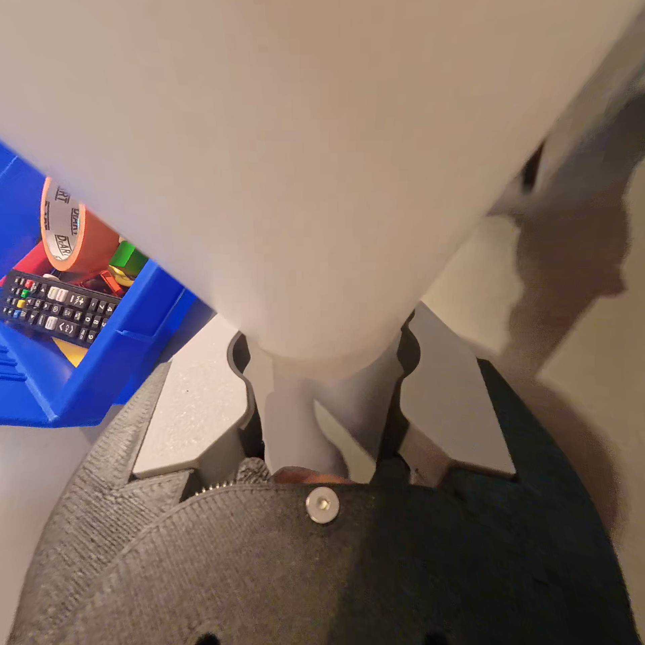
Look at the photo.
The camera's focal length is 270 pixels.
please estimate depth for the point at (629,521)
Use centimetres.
Approximately 9.8 cm.
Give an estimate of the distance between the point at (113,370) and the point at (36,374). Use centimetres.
Looks like 6.8 cm.
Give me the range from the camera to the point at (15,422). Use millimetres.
Approximately 144 mm.
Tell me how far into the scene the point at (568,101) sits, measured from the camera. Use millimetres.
I'd say 41 mm.
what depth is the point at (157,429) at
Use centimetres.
The point at (157,429) sits about 6.8 cm away.
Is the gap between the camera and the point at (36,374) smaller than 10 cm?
No
